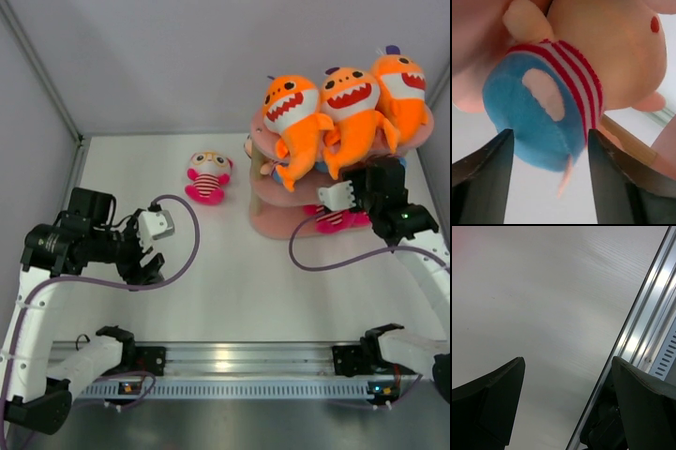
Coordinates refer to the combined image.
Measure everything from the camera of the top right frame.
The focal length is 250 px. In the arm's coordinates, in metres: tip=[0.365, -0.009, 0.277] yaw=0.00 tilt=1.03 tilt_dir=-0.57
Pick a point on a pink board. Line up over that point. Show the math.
Pink board: pixel (480, 8)
Going straight down, the gripper lands at: (487, 89)
Error right in the image ≈ 0.029 m (measured in the arm's xy plane; from this camera angle, the point appears left of the landing spot)
Error up in the image ≈ 0.034 m
Image right, in the arm's axes = (cos(yaw), sin(yaw)) = (cos(0.00), sin(0.00)) = (1.000, 0.000)
Image up, in the arm's axes = (-sin(yaw), cos(yaw)) = (0.000, 1.000)
Move = error right × image right + error up × image up = 0.029 × (1.000, 0.000) + 0.034 × (0.000, 1.000) = (0.029, 0.034) m
Goal = tip + move = (0.365, -0.009) + (0.029, 0.034) = (0.394, 0.025) m
Distance to move = √(0.029² + 0.034²) = 0.045 m
Lined up before moving (within 0.02 m)? 0.045 ≥ 0.02, so no
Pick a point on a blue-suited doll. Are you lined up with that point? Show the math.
Blue-suited doll: pixel (562, 104)
Going straight down, the gripper lands at: (487, 89)
Error right in the image ≈ 0.016 m
Error up in the image ≈ 0.020 m (measured in the arm's xy plane; from this camera angle, the point appears below the landing spot)
Image right, in the arm's axes = (cos(yaw), sin(yaw)) = (cos(0.00), sin(0.00)) = (1.000, 0.000)
Image up, in the arm's axes = (-sin(yaw), cos(yaw)) = (0.000, 1.000)
Move = error right × image right + error up × image up = 0.016 × (1.000, 0.000) + 0.020 × (0.000, 1.000) = (0.016, 0.020) m
Goal = tip + move = (0.365, -0.009) + (0.016, 0.020) = (0.381, 0.011) m
Distance to move = √(0.016² + 0.020²) = 0.026 m
Lined up (within 0.02 m)? 0.026 ≥ 0.02, so no
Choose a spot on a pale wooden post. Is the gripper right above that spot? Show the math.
Pale wooden post: pixel (627, 140)
Going straight down, the gripper lands at: (487, 89)
Error right in the image ≈ 0.044 m
Error up in the image ≈ -0.089 m
Image right, in the arm's axes = (cos(yaw), sin(yaw)) = (cos(0.00), sin(0.00)) = (1.000, 0.000)
Image up, in the arm's axes = (-sin(yaw), cos(yaw)) = (0.000, 1.000)
Move = error right × image right + error up × image up = 0.044 × (1.000, 0.000) + (-0.089) × (0.000, 1.000) = (0.044, -0.089) m
Goal = tip + move = (0.365, -0.009) + (0.044, -0.089) = (0.409, -0.098) m
Distance to move = √(0.044² + (-0.089)²) = 0.099 m
Lined up (within 0.02 m)? 0.099 ≥ 0.02, so no
